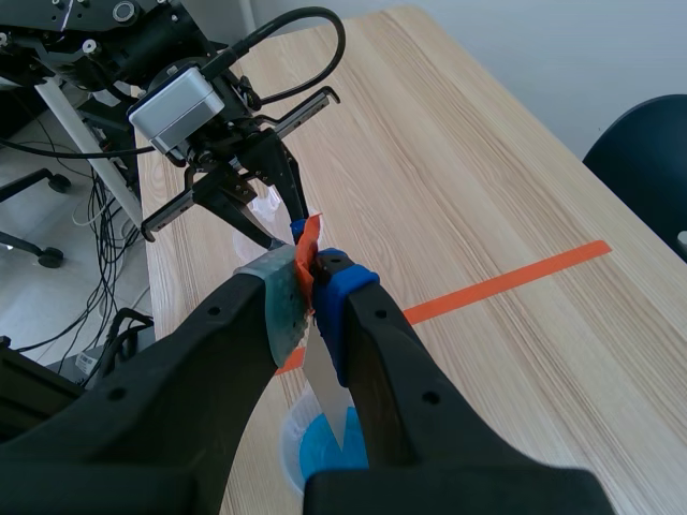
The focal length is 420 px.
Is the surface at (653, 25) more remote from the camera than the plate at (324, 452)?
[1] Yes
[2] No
1
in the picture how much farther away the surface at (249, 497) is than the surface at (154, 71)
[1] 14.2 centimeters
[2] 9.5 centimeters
2
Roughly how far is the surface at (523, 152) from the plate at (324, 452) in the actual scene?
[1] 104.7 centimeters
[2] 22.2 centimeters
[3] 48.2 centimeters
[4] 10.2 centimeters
3
